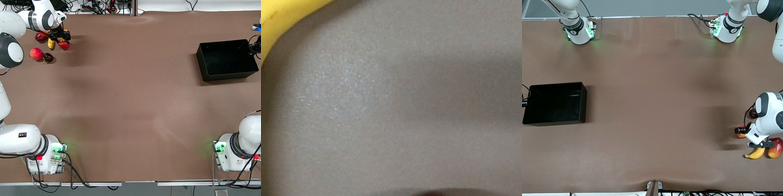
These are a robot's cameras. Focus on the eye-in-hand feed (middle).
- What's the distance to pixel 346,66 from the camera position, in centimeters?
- 18.1 centimeters
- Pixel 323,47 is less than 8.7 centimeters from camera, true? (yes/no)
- No
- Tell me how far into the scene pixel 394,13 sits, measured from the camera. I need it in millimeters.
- 176 millimeters
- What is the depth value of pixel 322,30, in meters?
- 0.183 meters
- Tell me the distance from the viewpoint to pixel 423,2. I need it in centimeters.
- 17.4 centimeters
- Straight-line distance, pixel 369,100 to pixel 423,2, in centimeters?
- 4.9 centimeters
